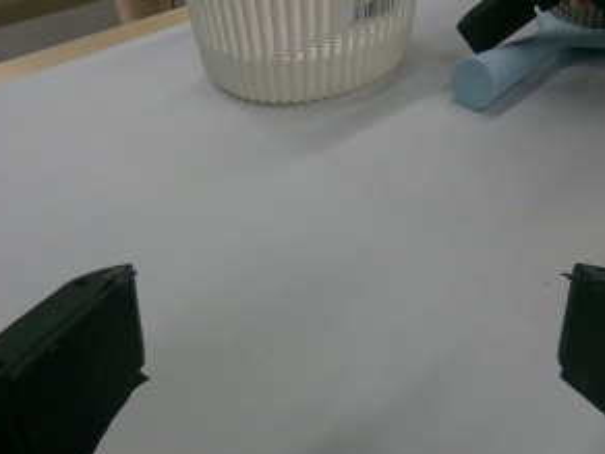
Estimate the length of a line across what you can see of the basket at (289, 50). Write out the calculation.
True span ≈ 13.3 cm
Edge pixels: (199, 51), (405, 51)
Apparent span = 405 - 199 = 206 px
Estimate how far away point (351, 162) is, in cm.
25.0
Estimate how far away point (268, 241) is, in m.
0.211
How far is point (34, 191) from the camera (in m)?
0.242
